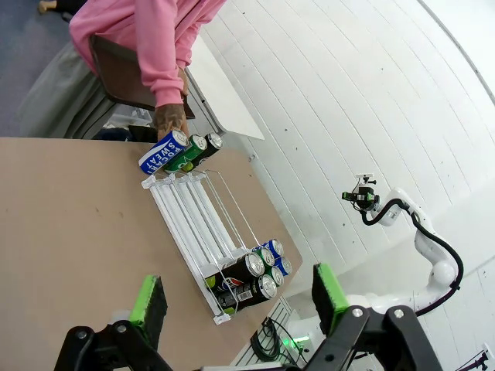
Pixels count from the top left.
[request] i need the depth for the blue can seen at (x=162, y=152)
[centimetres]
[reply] The blue can seen at (x=162, y=152) sits about 63.6 centimetres away.
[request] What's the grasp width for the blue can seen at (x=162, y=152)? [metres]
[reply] I'd estimate 0.051 metres.
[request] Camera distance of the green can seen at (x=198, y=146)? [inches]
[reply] Roughly 27.2 inches.
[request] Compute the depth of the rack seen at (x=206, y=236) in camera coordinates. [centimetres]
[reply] 72.9 centimetres, roughly.
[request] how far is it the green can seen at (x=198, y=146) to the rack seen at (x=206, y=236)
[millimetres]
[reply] Looks like 236 millimetres.
